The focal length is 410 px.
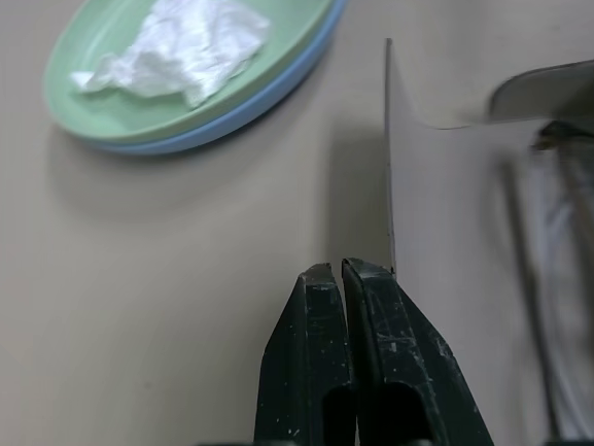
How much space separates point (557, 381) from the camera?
11.7 centimetres

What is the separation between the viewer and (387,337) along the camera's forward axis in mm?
67

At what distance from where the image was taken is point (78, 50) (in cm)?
26.5

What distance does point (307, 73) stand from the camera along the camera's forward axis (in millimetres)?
201

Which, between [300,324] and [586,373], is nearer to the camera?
[300,324]

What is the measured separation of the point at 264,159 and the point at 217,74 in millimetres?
60

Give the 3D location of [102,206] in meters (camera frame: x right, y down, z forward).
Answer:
(-0.102, -0.009, 0.212)

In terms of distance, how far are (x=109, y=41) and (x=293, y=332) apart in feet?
0.880

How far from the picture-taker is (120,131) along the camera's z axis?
222 mm

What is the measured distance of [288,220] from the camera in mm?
172

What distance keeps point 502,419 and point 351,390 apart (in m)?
0.082

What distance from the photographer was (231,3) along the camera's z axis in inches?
8.84

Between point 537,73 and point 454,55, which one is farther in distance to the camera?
point 454,55

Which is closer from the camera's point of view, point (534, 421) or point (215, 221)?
point (534, 421)

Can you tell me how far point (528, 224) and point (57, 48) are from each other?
0.956 ft

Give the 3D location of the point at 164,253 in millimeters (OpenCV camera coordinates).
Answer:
(-61, 14, 185)

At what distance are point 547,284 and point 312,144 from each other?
0.107 meters

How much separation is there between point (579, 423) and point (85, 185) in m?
0.238

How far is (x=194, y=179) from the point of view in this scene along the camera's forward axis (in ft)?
0.651

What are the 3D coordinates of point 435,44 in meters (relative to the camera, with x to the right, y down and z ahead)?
(0.063, -0.081, 0.186)

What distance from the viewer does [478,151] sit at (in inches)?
6.19

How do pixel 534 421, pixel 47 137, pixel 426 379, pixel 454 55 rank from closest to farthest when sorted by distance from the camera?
1. pixel 426 379
2. pixel 534 421
3. pixel 454 55
4. pixel 47 137

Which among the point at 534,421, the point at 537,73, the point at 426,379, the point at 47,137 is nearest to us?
the point at 426,379
